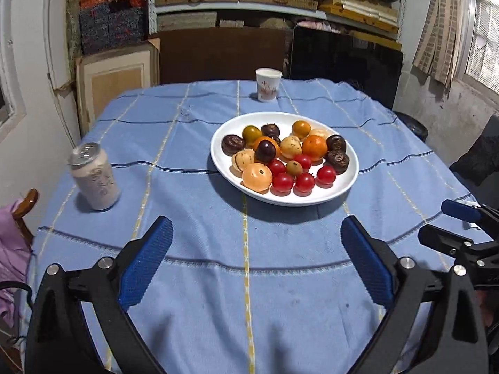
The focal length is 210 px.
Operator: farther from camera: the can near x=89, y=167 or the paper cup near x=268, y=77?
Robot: the paper cup
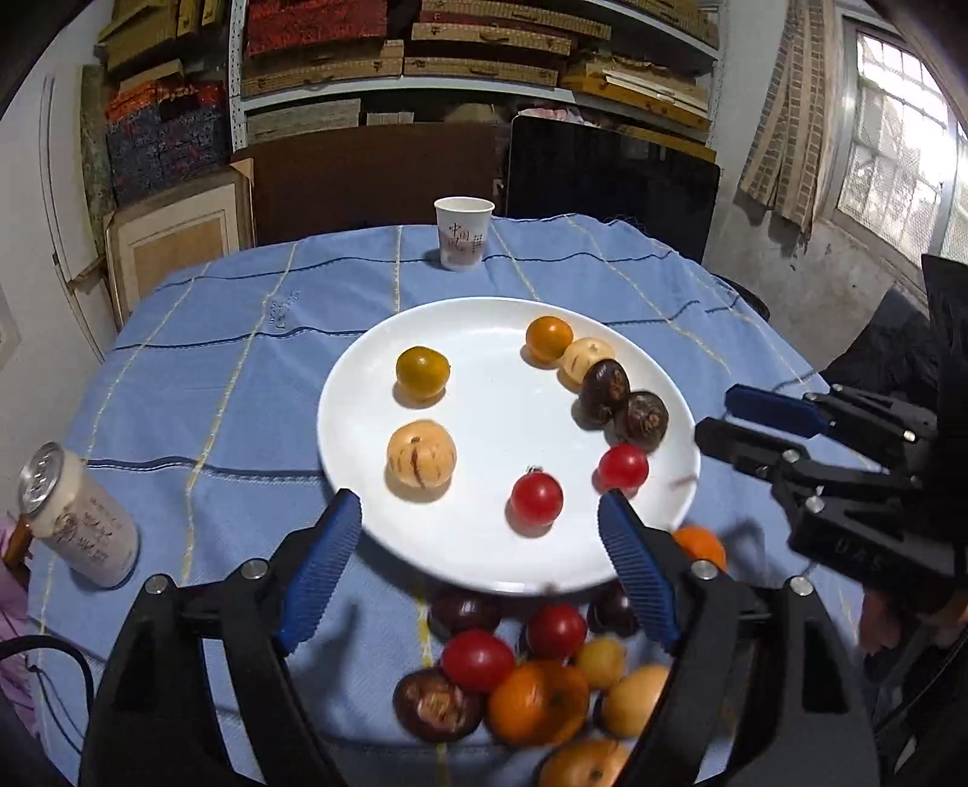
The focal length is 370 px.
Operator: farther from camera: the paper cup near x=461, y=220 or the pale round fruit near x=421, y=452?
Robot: the paper cup
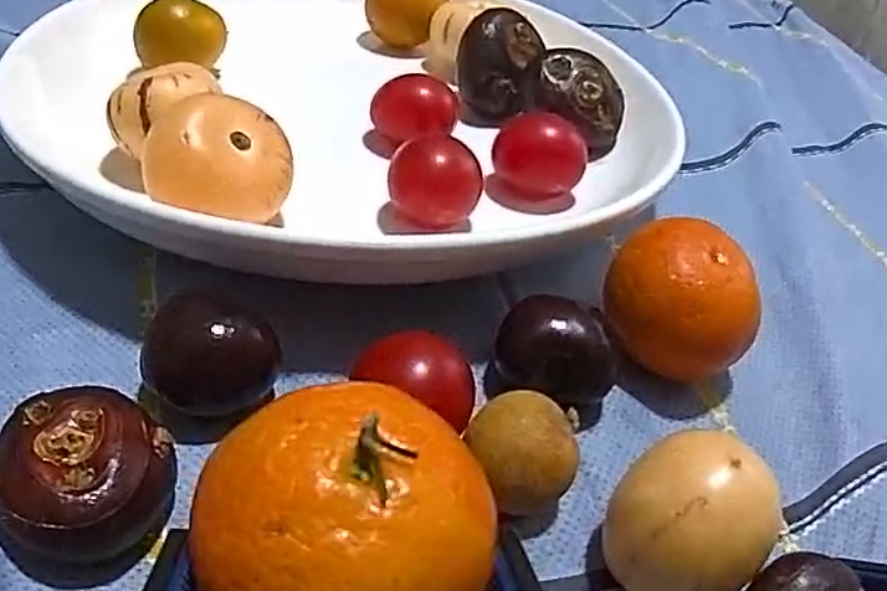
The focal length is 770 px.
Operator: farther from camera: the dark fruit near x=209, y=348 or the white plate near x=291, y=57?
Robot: the white plate
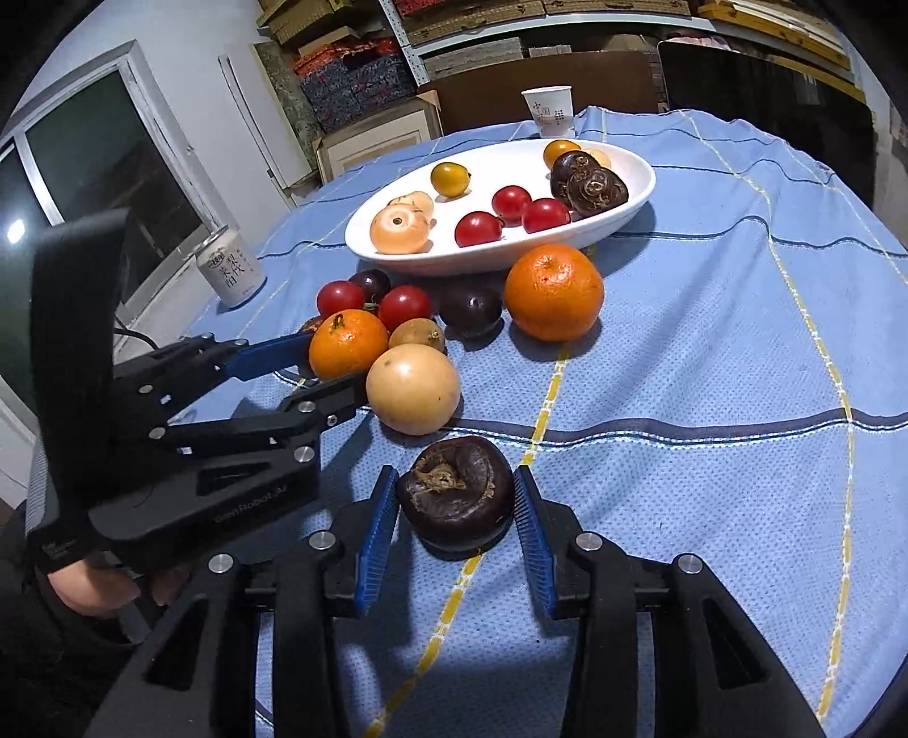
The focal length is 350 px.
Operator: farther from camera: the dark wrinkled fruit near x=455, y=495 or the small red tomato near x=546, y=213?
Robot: the small red tomato
